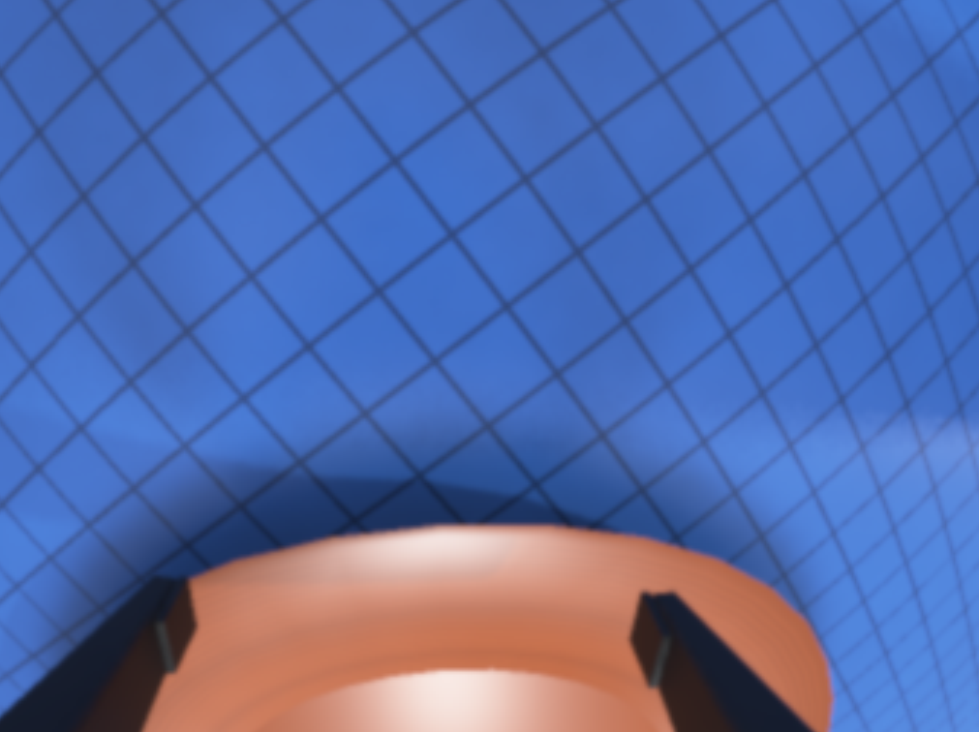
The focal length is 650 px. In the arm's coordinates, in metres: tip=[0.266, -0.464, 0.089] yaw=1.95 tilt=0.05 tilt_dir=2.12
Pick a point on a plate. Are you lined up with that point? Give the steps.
Plate: pixel (443, 689)
Where the gripper would land: (410, 566)
Offset right in the picture ≈ 0.010 m
Offset up in the picture ≈ -0.051 m
Picture right, in the arm's axes = (cos(yaw), sin(yaw)) = (cos(1.95), sin(1.95)) = (-0.370, 0.929)
Picture up, in the arm's axes = (-sin(yaw), cos(yaw)) = (-0.929, -0.370)
Move = offset right × picture right + offset up × picture up = 0.010 × (-0.370, 0.929) + (-0.051) × (-0.929, -0.370) = (0.044, 0.028) m
Goal = tip + move = (0.266, -0.464) + (0.044, 0.028) = (0.310, -0.436) m
Distance to move = √(0.044² + 0.028²) = 0.052 m
Lined up (within 0.02 m)? 0.052 ≥ 0.02, so no
